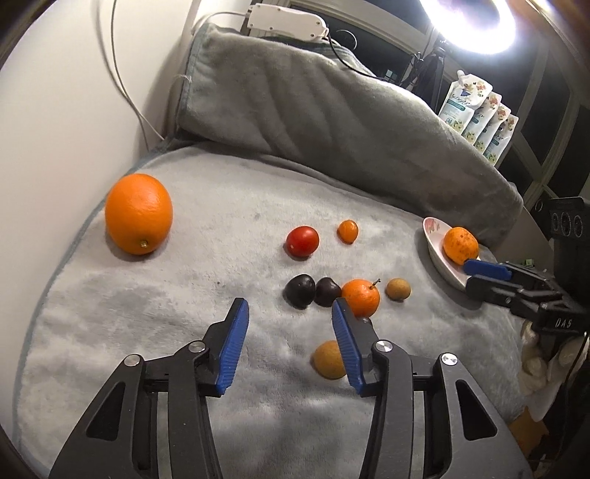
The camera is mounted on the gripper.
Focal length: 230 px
Q: If the camera fired its flash, would the tomato at (302, 241) catch less of that light than the large orange at (138, 206)?
a) no
b) yes
A: b
Q: When passing the large orange at (138, 206) over to the tomato at (302, 241), does the object travel rightward in the photo?
a) no
b) yes
A: b
Q: With depth measured from the camera, does `depth(the tomato at (302, 241)) > depth(the large orange at (138, 206))` hold?
a) yes
b) no
A: a
Q: In a horizontally flipped copy of this photo, is the large orange at (138, 206) to the right or left of the tomato at (302, 241)?
a) left
b) right
A: b
